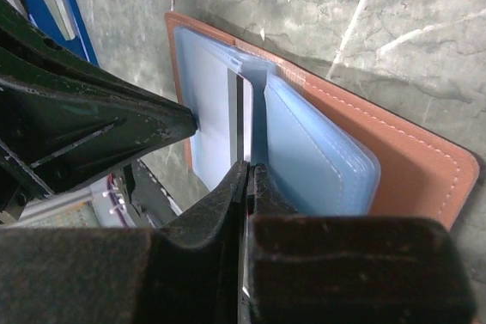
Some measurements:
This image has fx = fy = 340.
The gripper needs to line up with the leather at pixel (430, 174); what side-to-side move does that take? Reply in plain English.
To be in line with the leather at pixel (430, 174), the fingertips should slide 4.9 centimeters to the right.
I want to know how far the leather at pixel (430, 174) is from the camera. Reply in plain English.
The photo places the leather at pixel (430, 174) at a depth of 9.2 centimeters.
